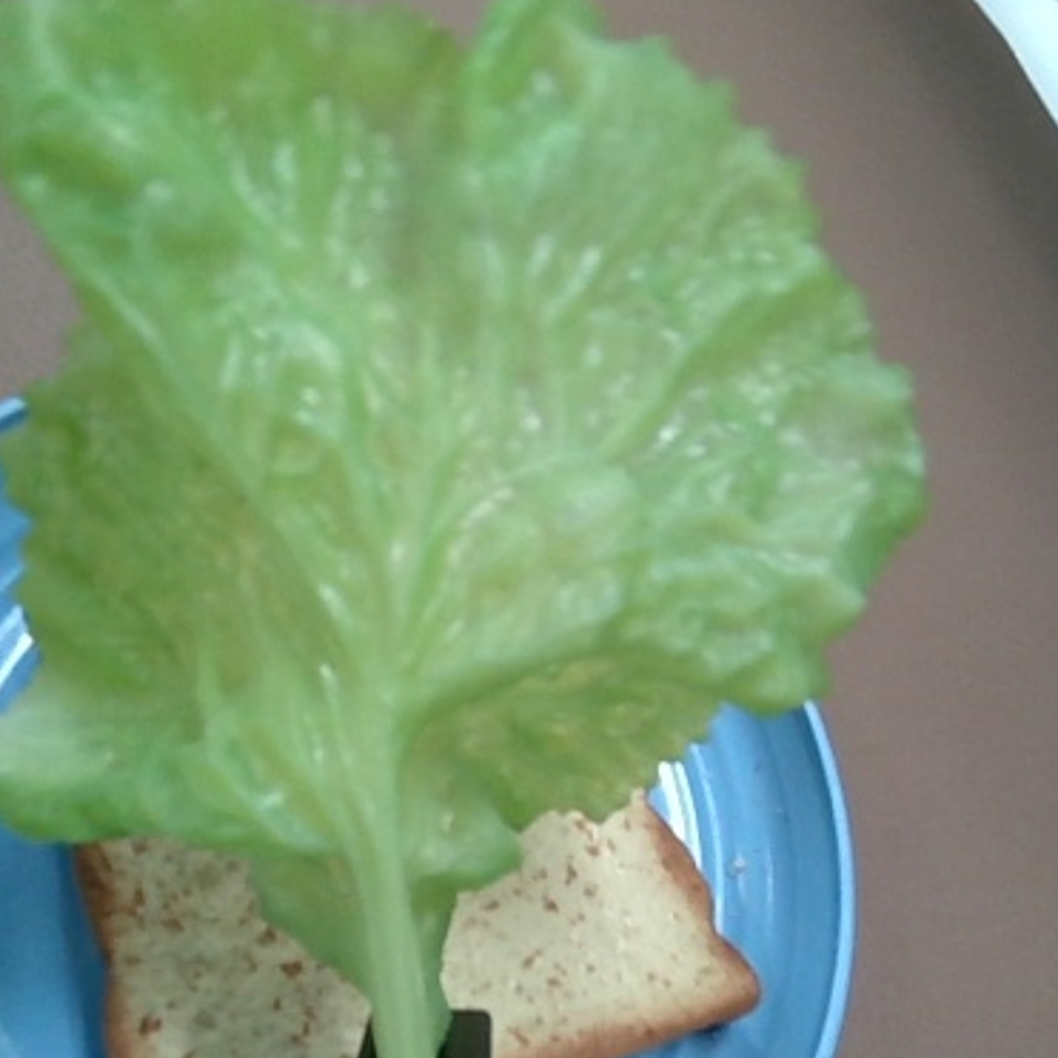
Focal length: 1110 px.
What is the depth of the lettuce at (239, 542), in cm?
12.6
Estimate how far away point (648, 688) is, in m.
0.129
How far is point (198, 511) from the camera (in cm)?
12.1
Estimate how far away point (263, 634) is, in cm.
12.2
